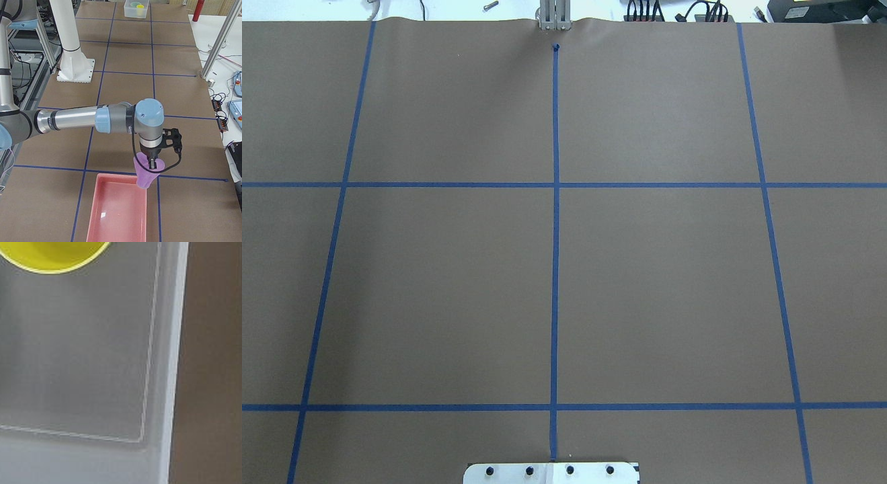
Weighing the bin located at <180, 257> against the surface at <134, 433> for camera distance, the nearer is the bin located at <180, 257>.
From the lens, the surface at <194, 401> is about 37.8 centimeters away.
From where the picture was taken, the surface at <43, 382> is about 38.5 centimeters away.
